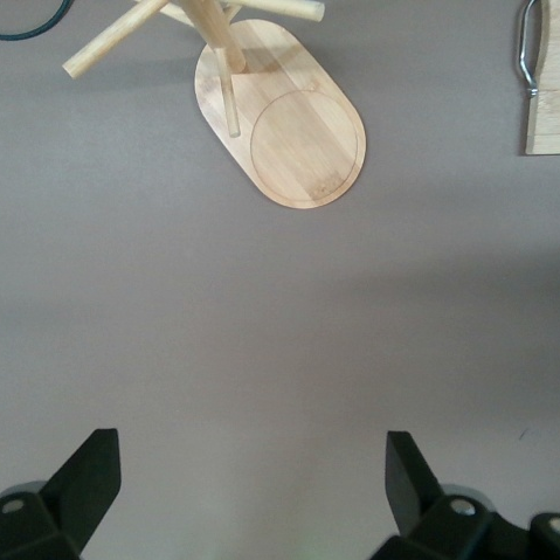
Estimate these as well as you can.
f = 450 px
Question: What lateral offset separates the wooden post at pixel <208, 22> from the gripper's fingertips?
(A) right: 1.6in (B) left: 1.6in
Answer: (B)

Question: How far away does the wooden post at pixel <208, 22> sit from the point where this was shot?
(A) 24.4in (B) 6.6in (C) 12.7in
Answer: (C)

